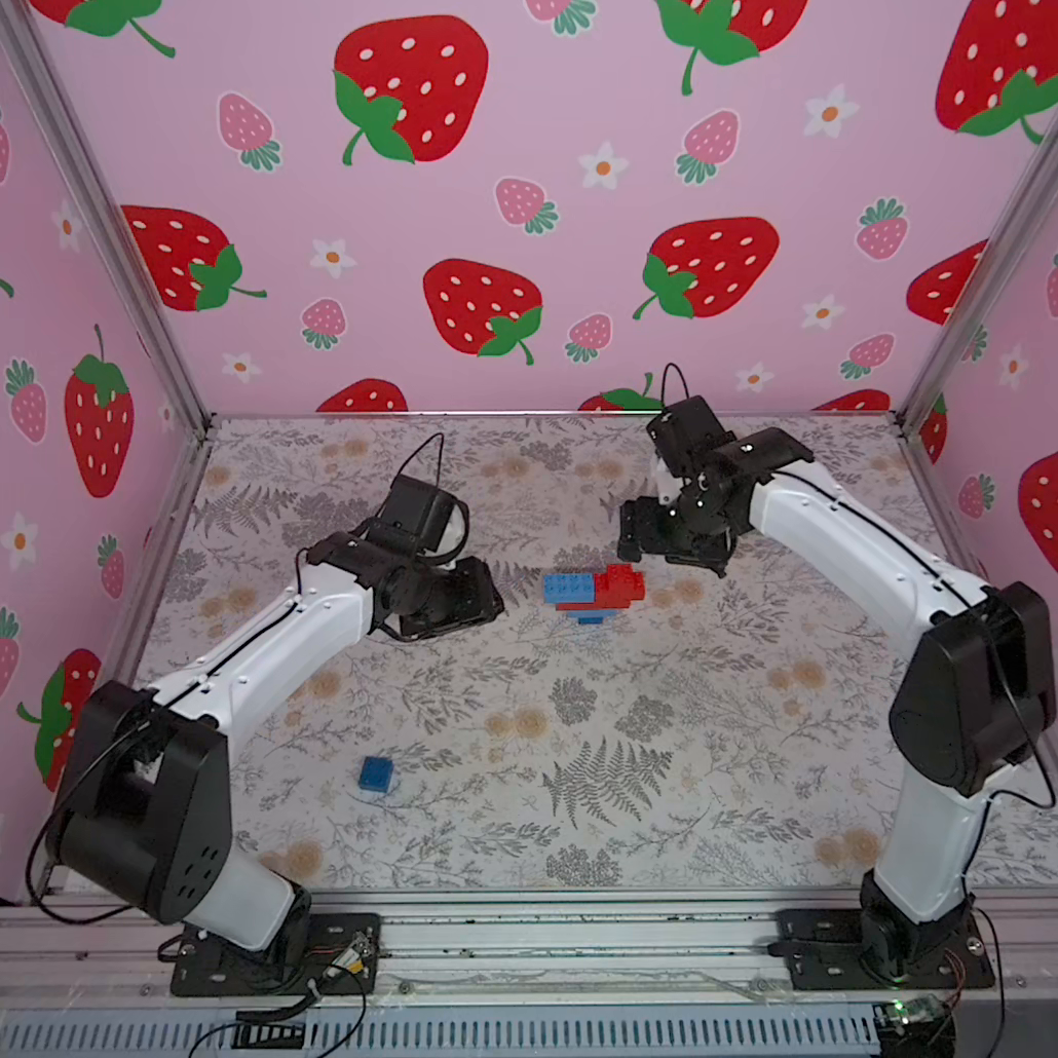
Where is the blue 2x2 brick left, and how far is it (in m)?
(376, 772), 0.858 m
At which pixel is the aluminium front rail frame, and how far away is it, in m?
(801, 973), 0.739 m
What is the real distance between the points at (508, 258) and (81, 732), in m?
0.803
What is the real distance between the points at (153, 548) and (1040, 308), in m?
1.268
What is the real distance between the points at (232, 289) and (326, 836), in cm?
74.8
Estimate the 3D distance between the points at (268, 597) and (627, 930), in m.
0.600
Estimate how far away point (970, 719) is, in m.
0.489
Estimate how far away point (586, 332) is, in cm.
114.9
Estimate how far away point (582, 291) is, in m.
1.099
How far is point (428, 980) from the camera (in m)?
0.739
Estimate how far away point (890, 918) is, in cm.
66.0
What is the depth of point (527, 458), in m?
1.186
